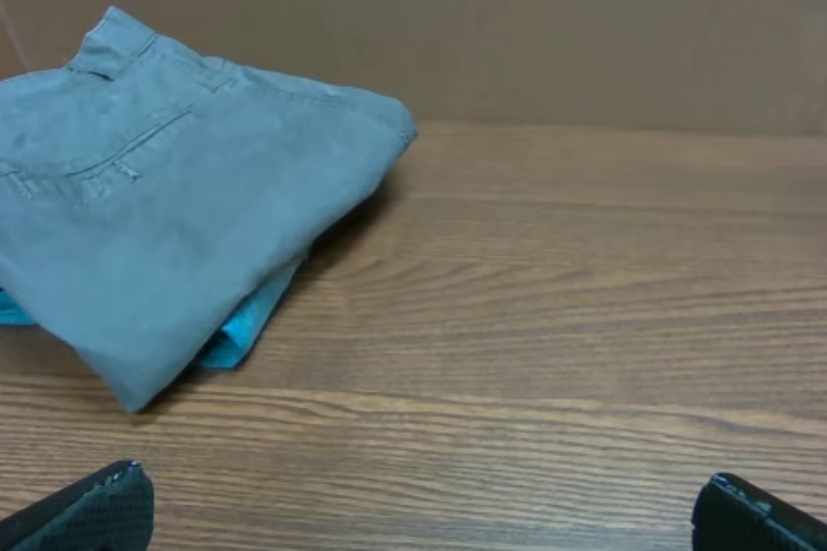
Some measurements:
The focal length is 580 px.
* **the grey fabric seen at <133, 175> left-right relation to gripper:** left
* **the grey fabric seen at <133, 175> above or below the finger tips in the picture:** above
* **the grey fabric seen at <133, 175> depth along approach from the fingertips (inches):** 10
